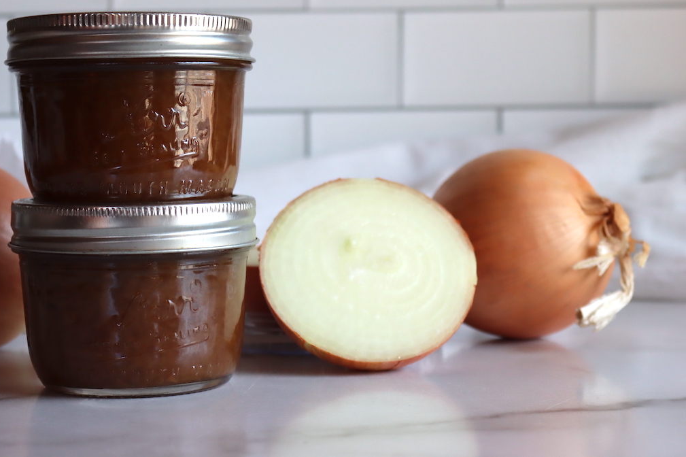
Prompt: Estimate depth: the small mason jar at pixel [131, 105].
[A] 540 millimeters
[B] 261 millimeters
[C] 376 millimeters
[D] 776 millimeters
Response: [C]

Prompt: From the camera, how far is the silver metal jar lid at pixel [128, 37]?
[A] 631 millimeters
[B] 377 millimeters
[C] 1057 millimeters
Response: [B]

Prompt: Calculate the distance from the small mason jar at pixel [131, 105] to the surface at [663, 193].
[A] 131 millimeters
[B] 30 millimeters
[C] 276 millimeters
[D] 62 millimeters
Response: [C]

Prompt: What is the depth value of the halved onion at pixel [368, 273]?
[A] 681 millimeters
[B] 1734 millimeters
[C] 427 millimeters
[D] 1087 millimeters
Response: [C]

Prompt: camera-to-whole brown onion at pixel [538, 244] minus camera-to-surface at [189, 245]?
[A] 144 millimeters
[B] 314 millimeters
[C] 66 millimeters
[D] 30 millimeters
Response: [C]

Prompt: Which is closer to where the photo was taken from, the surface at [343, 258] or the surface at [663, 193]?
[A] the surface at [663, 193]
[B] the surface at [343, 258]
Response: [B]

